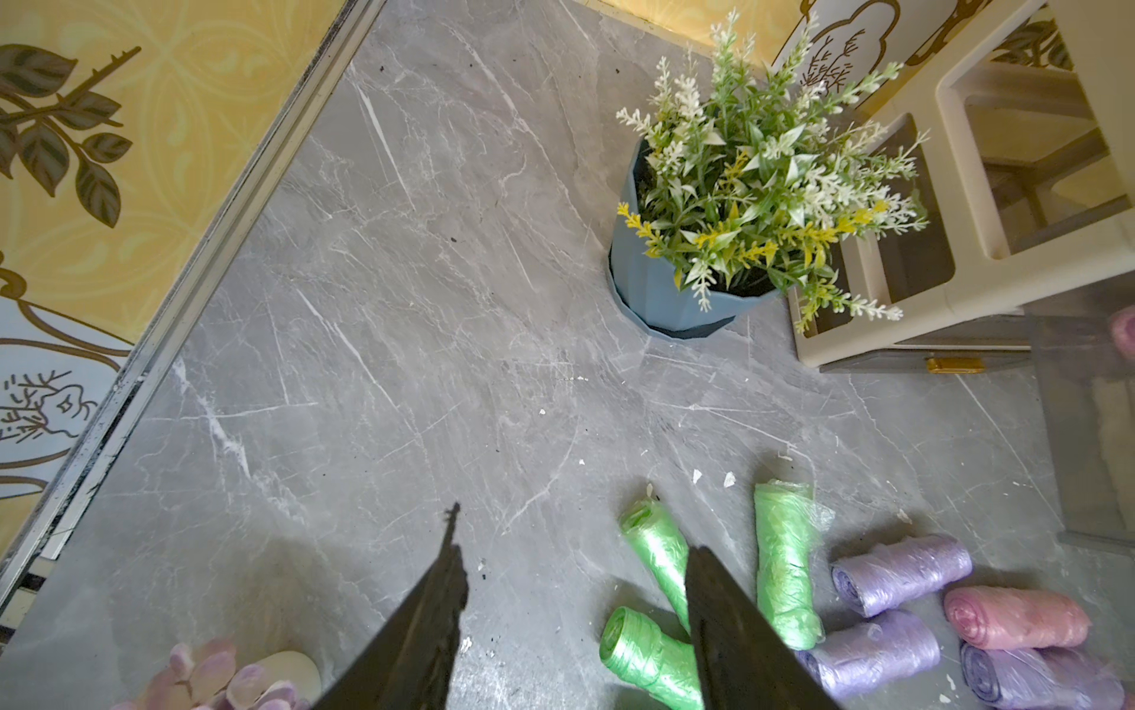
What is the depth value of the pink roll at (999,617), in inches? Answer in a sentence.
The depth of the pink roll at (999,617) is 12.1 inches.
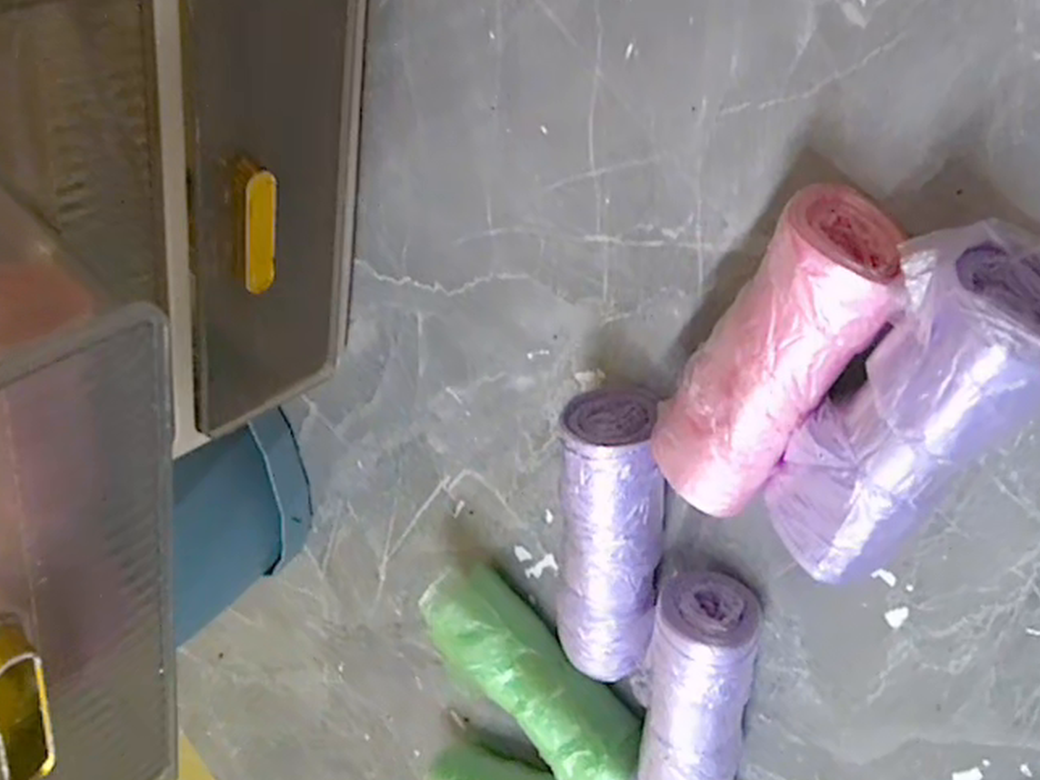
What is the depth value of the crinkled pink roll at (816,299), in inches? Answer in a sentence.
The depth of the crinkled pink roll at (816,299) is 10.9 inches.
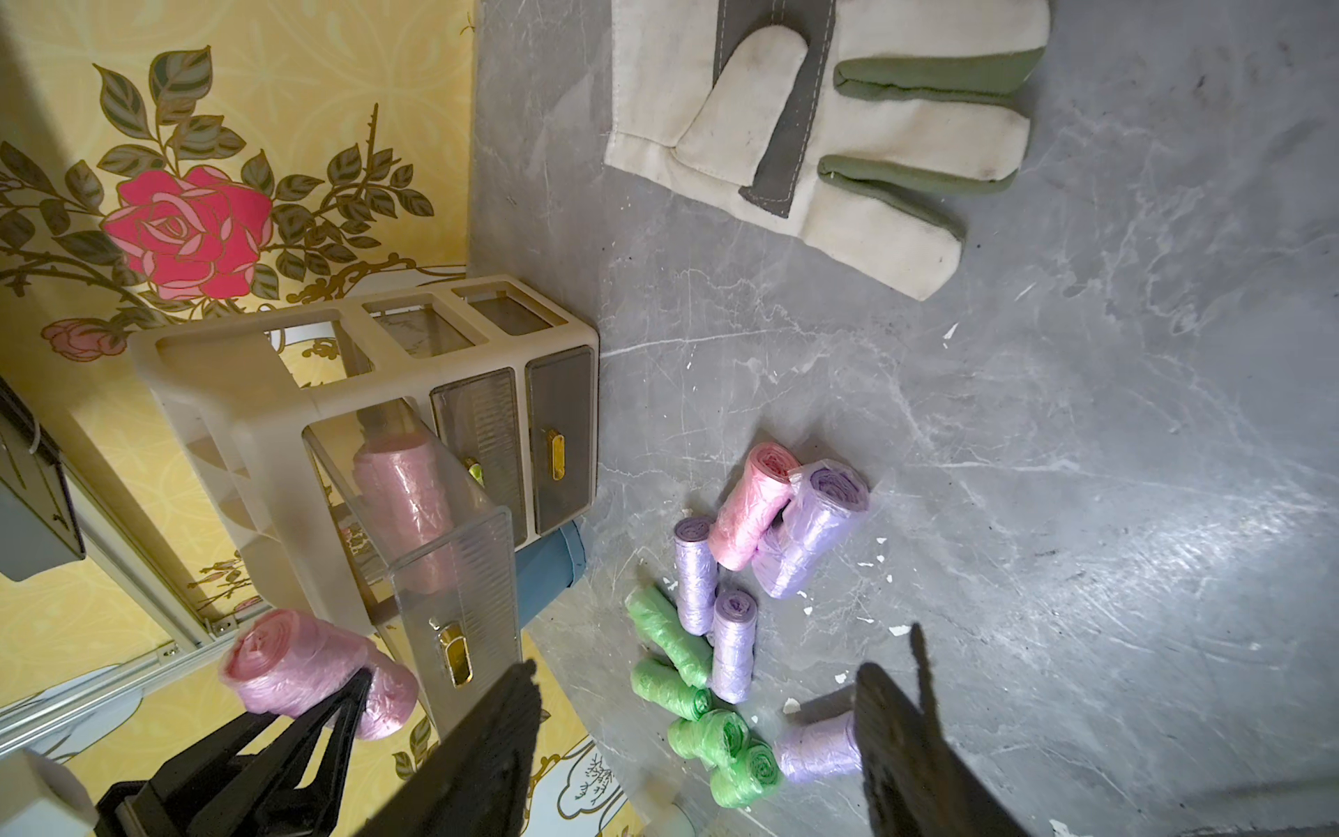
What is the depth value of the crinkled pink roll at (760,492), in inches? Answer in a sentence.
The depth of the crinkled pink roll at (760,492) is 12.3 inches.
